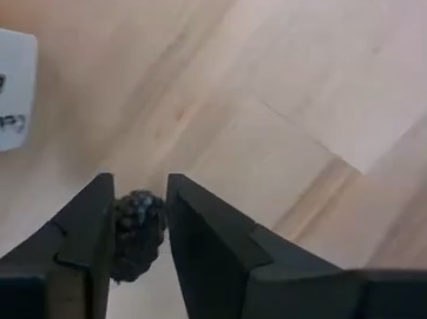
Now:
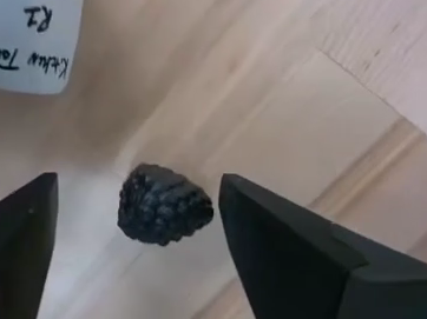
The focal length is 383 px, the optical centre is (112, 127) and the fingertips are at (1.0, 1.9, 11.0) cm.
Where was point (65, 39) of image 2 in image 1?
[20, 99]
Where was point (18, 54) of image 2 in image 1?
out of view
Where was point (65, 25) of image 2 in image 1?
[19, 87]
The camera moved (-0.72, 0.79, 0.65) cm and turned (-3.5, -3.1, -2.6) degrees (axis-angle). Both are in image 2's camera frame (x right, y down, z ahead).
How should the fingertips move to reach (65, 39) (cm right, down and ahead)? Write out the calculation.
Same point in image 1: (20, 99)
Lens distortion: small
With the camera's turn undone = (20, 99) rotated by (3.5, 3.1, 2.6) degrees = (43, 72)
Shift in y = 72 − 39 = 33 px
Pixels from centre = 72 − 127 = -55 px
Depth = (focal length × move down − pixels from centre × move ahead) ÷ shift = (383 × 0.79 − (-55) × 0.65) ÷ 33 = (302.57 − (-35.75)) ÷ 33 = 338.32 ÷ 33 = 10.3 cm
Right of the camera = (x − centre x) × depth ÷ focal length = (65 − 112) × 10.3 ÷ 383 = -1.3 cm
Down from the camera = (y − centre y) × depth ÷ focal length = (39 − 127) × 10.3 ÷ 383 = -2.4 cm
From the fingertips = (right, down, depth) − fingertips = (-1.3, -2.4, 10.3) − (1.0, 1.9, 11.0) = (-2.3, -4.3, -0.7) cm
Between the fingers? no
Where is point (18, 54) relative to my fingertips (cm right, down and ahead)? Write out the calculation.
Same point in image 1: out of view, so can't triangulate
Estimated depth ≈ 9.4 cm
Right of the camera = (x − centre x) × depth ÷ focal length = (18 − 112) × 9.4 ÷ 383 = -2.3 cm
Down from the camera = (y − centre y) × depth ÷ focal length = (54 − 127) × 9.4 ÷ 383 = -1.8 cm
From the fingertips = (right, down, depth) − fingertips = (-2.3, -1.8, 9.4) − (1.0, 1.9, 11.0) = (-3.3, -3.7, -1.6) cm
Between the fingers? no
